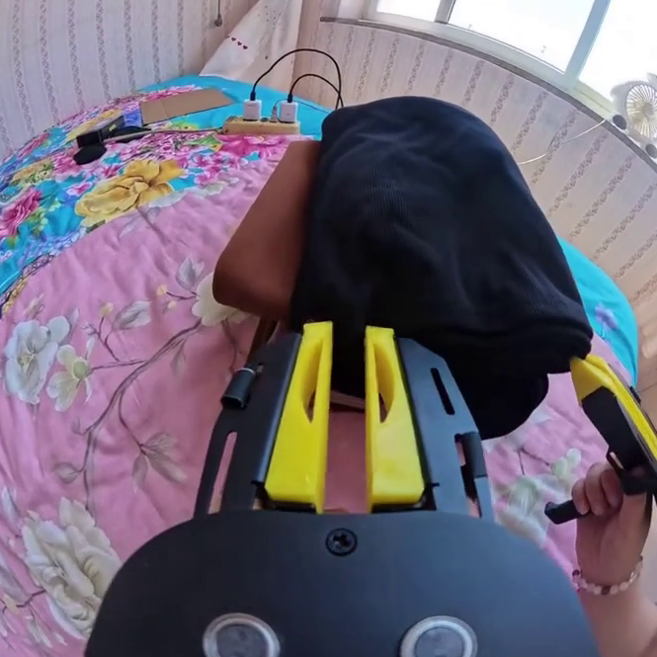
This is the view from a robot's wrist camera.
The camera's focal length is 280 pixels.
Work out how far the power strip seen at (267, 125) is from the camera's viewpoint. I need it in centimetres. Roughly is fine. That's 59 centimetres.
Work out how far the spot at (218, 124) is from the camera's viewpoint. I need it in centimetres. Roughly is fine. That's 61 centimetres.
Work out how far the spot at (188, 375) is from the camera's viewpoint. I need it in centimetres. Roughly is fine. That's 26 centimetres.
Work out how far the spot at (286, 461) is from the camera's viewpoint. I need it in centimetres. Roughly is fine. That's 7 centimetres.
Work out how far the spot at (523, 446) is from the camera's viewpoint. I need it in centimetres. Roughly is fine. That's 26 centimetres.
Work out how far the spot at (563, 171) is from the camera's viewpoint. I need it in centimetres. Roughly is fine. That's 74 centimetres.
